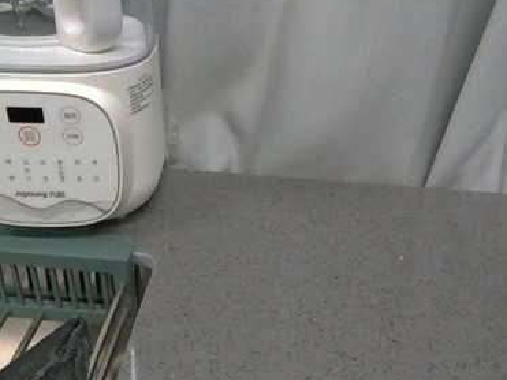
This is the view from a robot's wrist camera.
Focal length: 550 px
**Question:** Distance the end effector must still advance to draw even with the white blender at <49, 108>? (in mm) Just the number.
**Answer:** 381

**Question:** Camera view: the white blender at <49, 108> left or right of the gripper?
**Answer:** left

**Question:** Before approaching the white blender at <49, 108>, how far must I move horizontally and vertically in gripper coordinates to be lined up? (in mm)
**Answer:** 190 to the left, 69 down

